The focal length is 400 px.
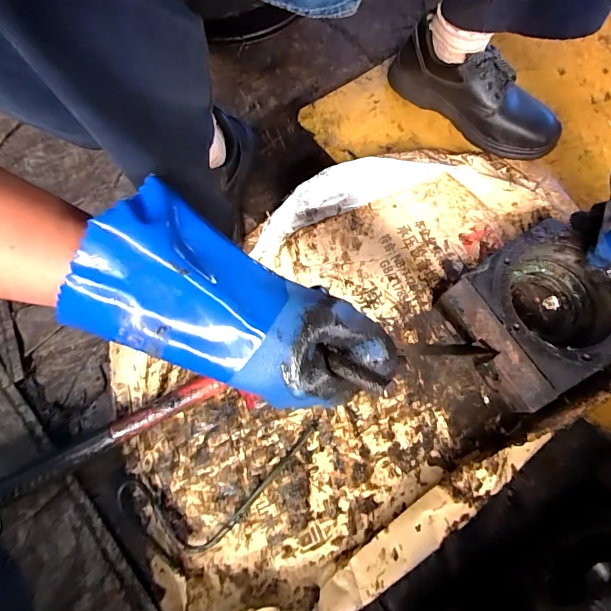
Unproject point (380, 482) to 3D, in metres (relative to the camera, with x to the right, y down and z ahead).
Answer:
(0.088, 0.191, 0.465)

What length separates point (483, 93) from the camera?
19.25 inches

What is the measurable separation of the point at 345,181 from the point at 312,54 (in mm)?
271

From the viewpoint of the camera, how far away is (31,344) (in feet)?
1.84

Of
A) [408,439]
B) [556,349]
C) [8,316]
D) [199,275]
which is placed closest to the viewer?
[199,275]

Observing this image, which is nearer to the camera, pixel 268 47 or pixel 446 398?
pixel 446 398

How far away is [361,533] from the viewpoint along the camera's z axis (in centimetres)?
45.6

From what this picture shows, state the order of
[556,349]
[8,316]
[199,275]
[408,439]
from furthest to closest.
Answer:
[8,316], [408,439], [556,349], [199,275]

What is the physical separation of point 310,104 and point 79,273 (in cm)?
45.7

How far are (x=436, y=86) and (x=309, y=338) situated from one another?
0.46m

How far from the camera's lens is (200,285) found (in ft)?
0.82

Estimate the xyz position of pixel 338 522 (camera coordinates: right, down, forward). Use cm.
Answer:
(4.1, 22.8, 46.3)

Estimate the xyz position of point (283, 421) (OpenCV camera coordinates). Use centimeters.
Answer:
(-2.1, 13.1, 49.8)

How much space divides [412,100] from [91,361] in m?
0.58

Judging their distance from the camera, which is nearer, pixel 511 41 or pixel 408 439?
pixel 408 439

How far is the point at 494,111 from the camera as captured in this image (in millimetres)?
496

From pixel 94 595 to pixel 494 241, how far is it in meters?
0.60

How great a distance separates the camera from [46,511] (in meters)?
0.51

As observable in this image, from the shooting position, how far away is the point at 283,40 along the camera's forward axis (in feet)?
2.07

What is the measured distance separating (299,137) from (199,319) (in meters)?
0.42

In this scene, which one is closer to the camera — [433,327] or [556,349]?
[556,349]

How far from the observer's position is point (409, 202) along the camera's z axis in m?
0.52

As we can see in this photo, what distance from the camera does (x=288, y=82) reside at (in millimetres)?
610
